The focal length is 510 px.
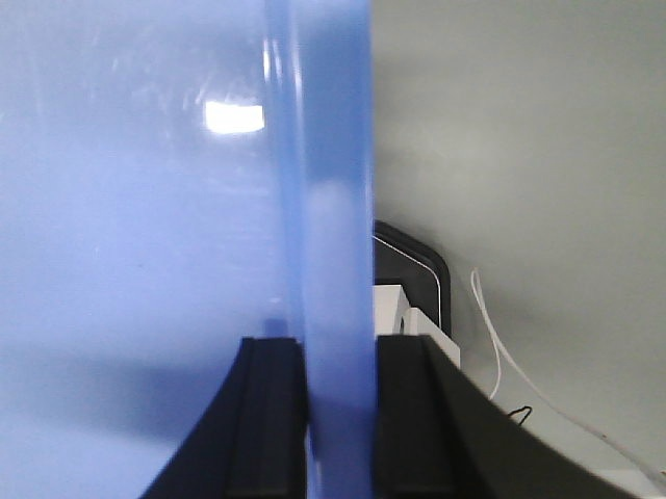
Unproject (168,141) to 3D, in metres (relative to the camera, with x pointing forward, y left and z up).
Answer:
(0.136, 0.043, 0.024)

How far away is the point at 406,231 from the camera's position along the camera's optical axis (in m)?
1.193

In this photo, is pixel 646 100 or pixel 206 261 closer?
pixel 206 261

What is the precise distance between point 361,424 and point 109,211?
91 mm

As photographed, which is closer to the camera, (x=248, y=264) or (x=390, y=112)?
(x=248, y=264)

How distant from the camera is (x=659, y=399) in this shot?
93.8cm

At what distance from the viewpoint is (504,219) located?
961mm

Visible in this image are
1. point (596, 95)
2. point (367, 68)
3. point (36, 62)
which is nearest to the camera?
point (367, 68)

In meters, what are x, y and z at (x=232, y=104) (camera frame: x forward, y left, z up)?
(0.128, 0.025, 0.032)

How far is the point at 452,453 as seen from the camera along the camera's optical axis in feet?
0.262

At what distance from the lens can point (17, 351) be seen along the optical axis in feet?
0.511

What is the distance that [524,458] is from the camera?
0.071 m

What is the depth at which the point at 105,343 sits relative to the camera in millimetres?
155

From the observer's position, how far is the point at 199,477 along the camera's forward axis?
7.5cm

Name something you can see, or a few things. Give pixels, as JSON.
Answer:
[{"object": "thin white cable", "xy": [496, 343]}]

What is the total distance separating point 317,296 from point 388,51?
50.36 inches

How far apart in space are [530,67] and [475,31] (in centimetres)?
15.6

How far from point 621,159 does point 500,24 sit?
1.160 ft
